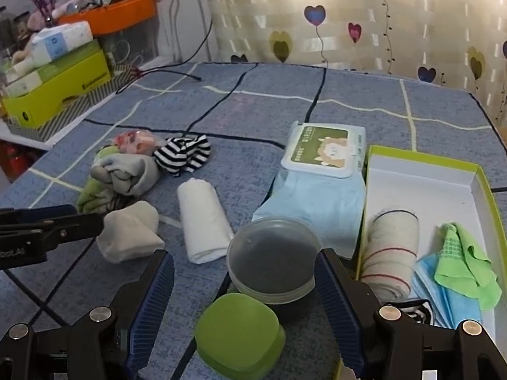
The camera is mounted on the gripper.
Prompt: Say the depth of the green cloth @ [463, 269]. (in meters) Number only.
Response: 0.179

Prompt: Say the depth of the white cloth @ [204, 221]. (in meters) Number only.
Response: 0.285

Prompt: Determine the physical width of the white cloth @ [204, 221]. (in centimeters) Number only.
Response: 4.5

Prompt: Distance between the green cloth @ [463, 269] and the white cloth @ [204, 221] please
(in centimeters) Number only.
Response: 24.0

